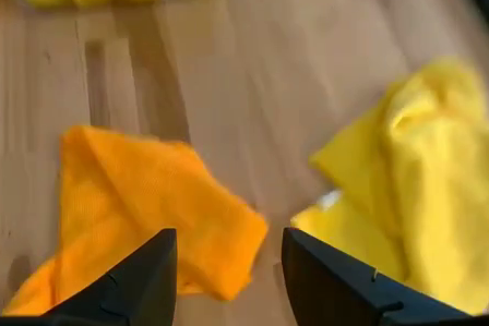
> To slide the cloth seen at <140, 188> toward the centre of the photo, which side of it should I push, left or right?
a. right
b. left
b.
> If the cloth seen at <140, 188> is the target, which direction of camera turn would worsen the aim, left or right?
a. right
b. left
a.
> Was the camera aimed too far right to have the yellow towel seen at <432, 208> centred?
a. no
b. yes
a.
